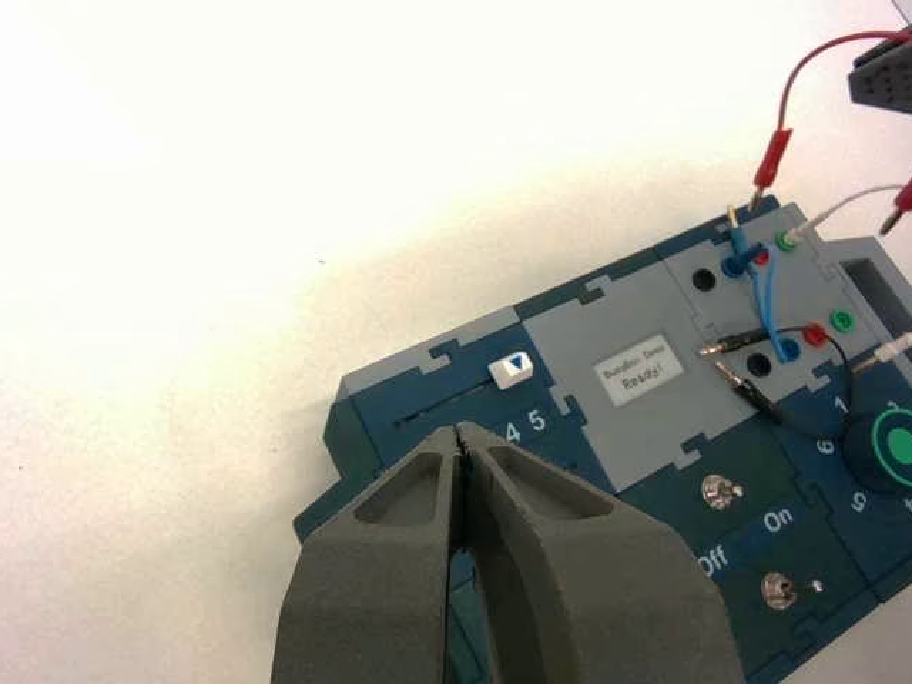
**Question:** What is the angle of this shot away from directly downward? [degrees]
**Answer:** 24 degrees

